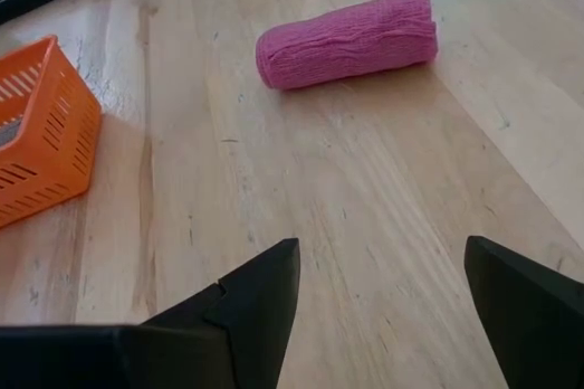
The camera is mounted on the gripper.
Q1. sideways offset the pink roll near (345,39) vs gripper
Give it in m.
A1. 0.010 metres to the left

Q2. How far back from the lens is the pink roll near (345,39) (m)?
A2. 0.206 metres

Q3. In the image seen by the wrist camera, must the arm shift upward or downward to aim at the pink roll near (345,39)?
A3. up

